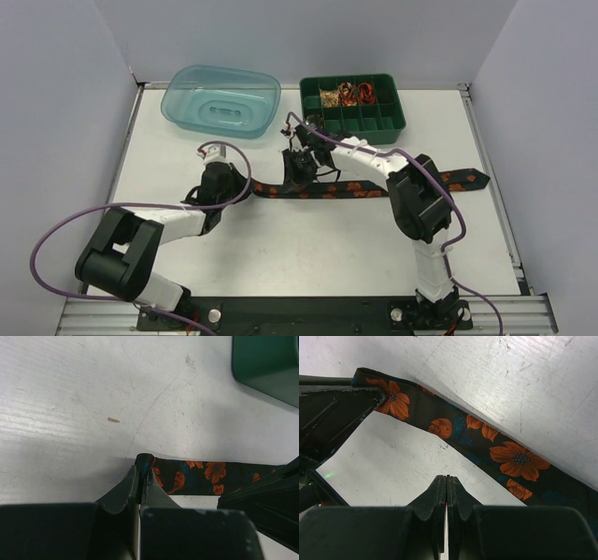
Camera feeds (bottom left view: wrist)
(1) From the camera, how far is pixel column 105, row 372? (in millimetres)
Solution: Roughly 171 millimetres from the viewpoint.
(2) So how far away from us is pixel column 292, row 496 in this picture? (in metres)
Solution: 0.147 metres, roughly.
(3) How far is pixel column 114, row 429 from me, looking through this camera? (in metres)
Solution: The camera is 0.177 metres from pixel column 114, row 429.
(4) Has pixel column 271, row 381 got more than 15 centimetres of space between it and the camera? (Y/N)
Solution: Y
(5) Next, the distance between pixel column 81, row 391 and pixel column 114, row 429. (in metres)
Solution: About 0.045 metres, straight-line.
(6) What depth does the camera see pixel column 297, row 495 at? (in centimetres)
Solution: It's roughly 14.5 centimetres from the lens.
